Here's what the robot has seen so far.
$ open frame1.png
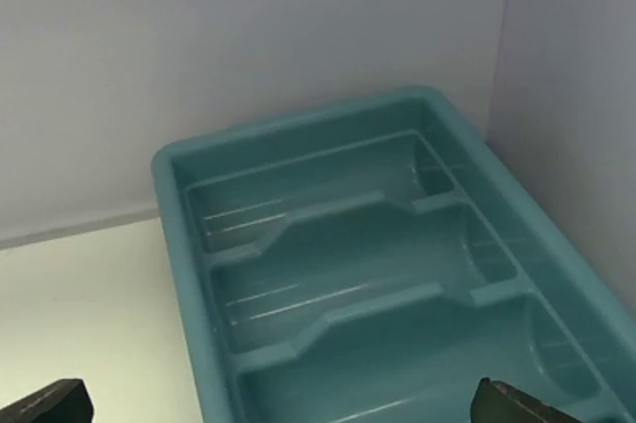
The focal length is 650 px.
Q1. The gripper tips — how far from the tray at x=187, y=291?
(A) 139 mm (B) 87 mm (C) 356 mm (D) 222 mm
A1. C

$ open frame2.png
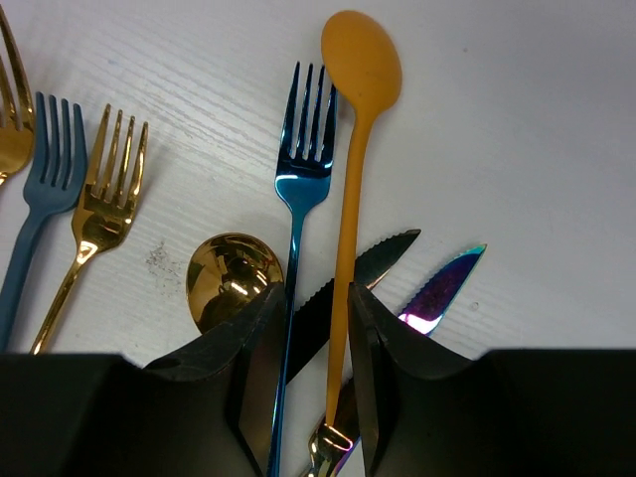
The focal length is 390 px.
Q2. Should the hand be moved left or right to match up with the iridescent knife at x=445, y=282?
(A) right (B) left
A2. A

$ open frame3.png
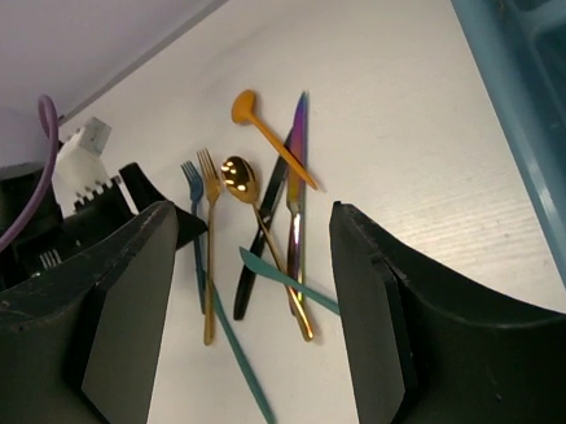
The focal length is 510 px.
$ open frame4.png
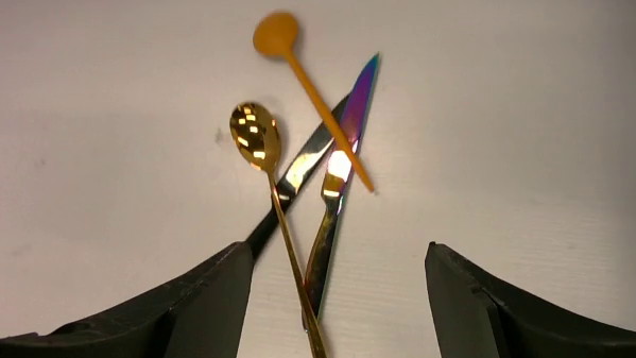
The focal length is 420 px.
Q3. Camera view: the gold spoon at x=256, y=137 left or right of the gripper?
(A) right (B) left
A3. B

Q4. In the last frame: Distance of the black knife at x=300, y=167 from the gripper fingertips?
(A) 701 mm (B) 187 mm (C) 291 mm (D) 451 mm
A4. B

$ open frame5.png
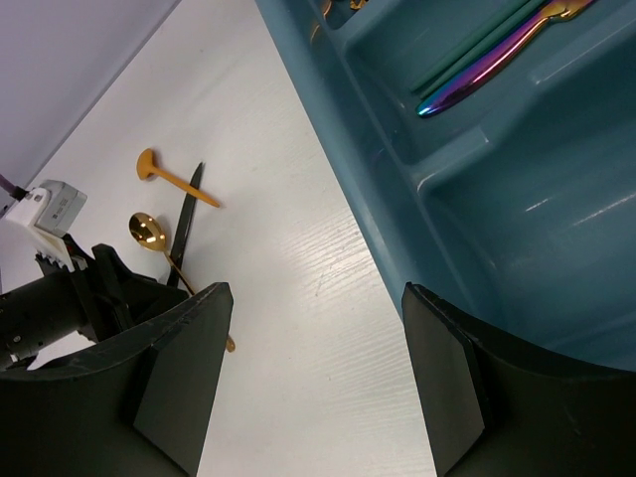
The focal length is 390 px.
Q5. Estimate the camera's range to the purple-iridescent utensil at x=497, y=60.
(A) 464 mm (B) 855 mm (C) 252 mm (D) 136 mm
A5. C

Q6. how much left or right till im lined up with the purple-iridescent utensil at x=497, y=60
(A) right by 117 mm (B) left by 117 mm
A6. A

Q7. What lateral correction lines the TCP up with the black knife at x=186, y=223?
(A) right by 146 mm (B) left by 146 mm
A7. B

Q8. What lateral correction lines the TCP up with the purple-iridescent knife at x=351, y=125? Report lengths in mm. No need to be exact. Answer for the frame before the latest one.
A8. Right by 11 mm.

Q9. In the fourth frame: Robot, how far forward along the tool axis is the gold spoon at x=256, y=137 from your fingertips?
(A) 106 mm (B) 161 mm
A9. B

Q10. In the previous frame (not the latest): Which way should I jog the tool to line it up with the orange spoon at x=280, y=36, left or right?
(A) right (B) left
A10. B

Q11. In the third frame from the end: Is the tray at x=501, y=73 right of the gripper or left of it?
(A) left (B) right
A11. B

